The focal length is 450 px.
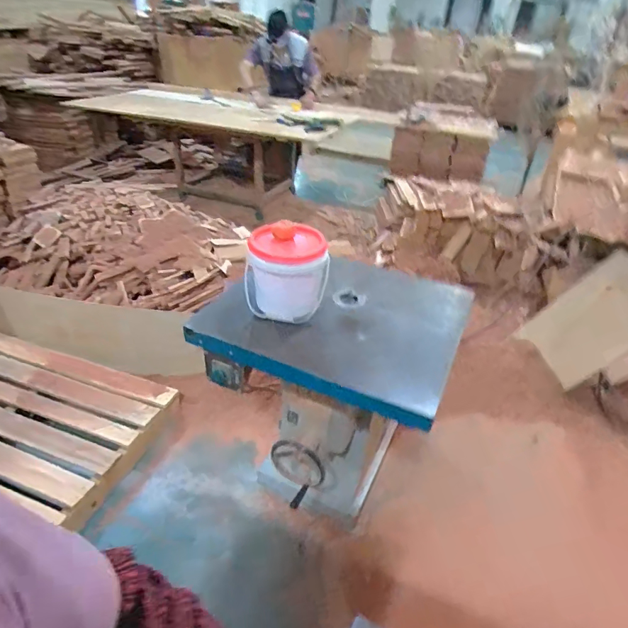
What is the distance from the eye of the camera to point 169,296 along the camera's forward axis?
2244 mm

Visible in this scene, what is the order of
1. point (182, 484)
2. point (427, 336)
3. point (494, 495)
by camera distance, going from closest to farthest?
point (427, 336), point (182, 484), point (494, 495)

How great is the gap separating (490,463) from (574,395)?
0.55 metres

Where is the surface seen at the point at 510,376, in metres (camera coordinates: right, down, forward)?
(0.967, 0.305, 2.195)

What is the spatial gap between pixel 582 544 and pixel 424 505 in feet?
2.02

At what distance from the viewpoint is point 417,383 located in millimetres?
1026

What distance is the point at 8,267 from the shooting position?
93.24 inches

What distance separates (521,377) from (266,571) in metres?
1.49

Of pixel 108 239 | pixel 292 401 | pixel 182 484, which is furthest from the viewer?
pixel 108 239

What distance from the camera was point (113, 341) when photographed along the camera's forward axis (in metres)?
1.97

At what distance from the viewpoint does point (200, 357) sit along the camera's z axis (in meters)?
1.94

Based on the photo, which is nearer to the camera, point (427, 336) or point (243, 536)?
point (427, 336)

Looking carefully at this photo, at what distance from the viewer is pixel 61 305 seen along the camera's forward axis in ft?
6.41

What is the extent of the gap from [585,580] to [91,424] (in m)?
1.91

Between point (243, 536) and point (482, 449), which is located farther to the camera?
point (482, 449)

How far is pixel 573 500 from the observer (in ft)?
6.02

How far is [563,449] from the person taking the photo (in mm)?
1965

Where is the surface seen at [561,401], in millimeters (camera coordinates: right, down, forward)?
(1162, 412, 2100)

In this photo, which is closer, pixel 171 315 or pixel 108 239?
pixel 171 315

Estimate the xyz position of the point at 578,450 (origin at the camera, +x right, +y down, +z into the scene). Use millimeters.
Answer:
(1164, 600, 1963)

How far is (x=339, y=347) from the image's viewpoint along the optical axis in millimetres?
1163

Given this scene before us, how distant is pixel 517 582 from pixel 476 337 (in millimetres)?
1089

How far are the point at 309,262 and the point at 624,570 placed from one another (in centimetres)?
165.5
